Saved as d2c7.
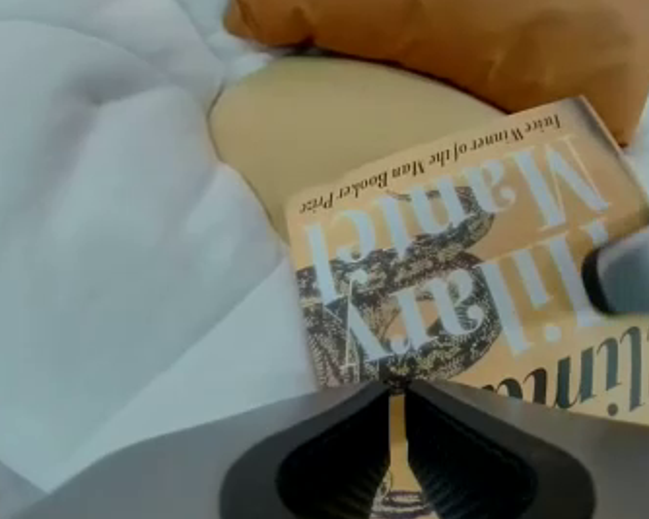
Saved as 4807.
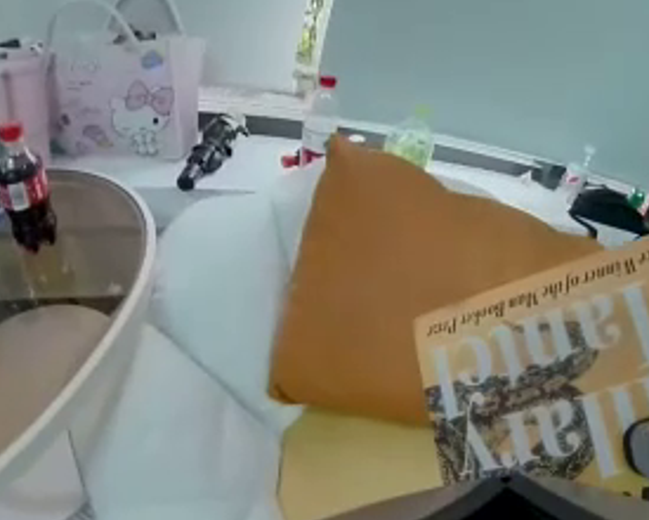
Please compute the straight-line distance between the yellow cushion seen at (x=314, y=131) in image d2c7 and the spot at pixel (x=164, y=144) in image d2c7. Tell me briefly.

Somewhere around 4.1 in.

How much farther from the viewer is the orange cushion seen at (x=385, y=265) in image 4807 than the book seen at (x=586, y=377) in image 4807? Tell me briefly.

Close to 13.8 in.

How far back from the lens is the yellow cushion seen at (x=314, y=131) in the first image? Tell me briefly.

About 8.0 in.

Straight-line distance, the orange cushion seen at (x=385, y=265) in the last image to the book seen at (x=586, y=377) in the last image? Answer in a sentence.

It's about 13.9 in.

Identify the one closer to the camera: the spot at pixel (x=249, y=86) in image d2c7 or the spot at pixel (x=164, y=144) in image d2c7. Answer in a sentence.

That's the spot at pixel (x=164, y=144) in image d2c7.

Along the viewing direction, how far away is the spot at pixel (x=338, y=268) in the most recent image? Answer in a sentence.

That's 19.3 in.

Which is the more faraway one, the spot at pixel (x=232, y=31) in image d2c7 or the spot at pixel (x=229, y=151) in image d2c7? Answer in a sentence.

It's the spot at pixel (x=232, y=31) in image d2c7.

